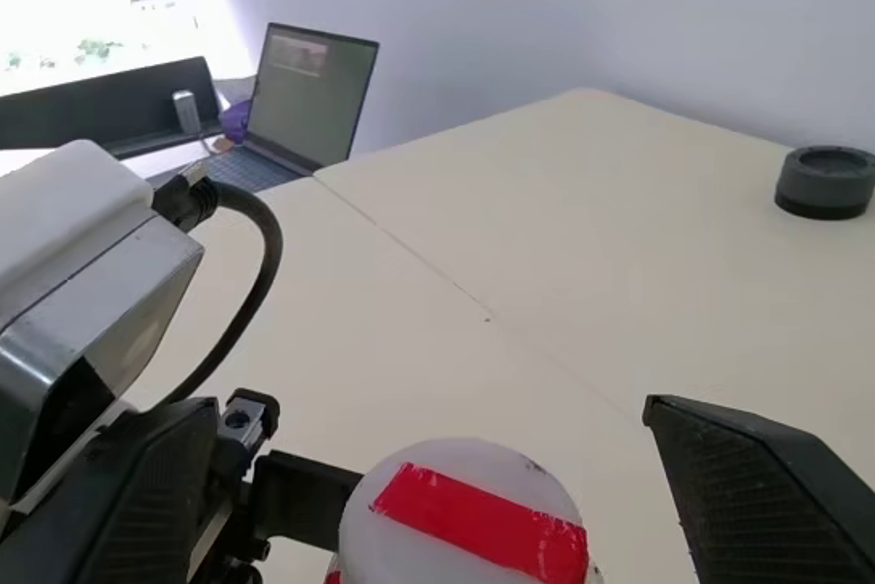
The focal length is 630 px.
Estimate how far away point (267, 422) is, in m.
0.158
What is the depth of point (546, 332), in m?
0.418
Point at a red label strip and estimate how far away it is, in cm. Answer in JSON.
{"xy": [510, 534], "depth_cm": 9.0}
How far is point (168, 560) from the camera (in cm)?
7.7
